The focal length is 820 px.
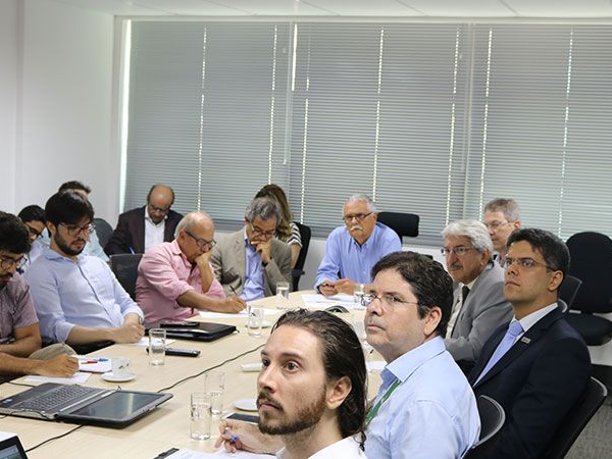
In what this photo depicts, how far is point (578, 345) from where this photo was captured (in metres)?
2.91

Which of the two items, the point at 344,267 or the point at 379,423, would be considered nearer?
the point at 379,423

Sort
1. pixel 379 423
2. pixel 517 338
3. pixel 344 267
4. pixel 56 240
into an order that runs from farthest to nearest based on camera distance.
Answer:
pixel 344 267
pixel 56 240
pixel 517 338
pixel 379 423

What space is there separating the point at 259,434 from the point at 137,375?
3.36 ft

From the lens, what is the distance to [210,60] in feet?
26.0

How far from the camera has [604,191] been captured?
6.89 m

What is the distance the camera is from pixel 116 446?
2.59 m

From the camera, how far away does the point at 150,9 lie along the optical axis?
760 cm

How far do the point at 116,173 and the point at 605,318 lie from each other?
4.79 m

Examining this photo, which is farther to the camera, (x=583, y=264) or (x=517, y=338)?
(x=583, y=264)

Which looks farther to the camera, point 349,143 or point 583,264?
point 349,143

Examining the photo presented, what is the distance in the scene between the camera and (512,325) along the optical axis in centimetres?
343

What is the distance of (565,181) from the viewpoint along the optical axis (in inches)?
275

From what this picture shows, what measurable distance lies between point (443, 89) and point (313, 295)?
252cm

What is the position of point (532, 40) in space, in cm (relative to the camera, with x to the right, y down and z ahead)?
(193, -161, 699)

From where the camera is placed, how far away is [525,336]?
10.5 feet

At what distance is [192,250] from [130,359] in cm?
158

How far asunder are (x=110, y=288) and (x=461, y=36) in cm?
405

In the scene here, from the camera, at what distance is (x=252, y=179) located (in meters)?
7.90

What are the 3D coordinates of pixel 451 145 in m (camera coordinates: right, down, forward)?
(1.29, -0.75, 7.29)

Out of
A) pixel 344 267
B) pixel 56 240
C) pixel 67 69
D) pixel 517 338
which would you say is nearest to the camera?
pixel 517 338

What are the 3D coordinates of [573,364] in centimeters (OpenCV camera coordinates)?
(94, 47, 287)

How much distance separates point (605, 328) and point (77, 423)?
451cm
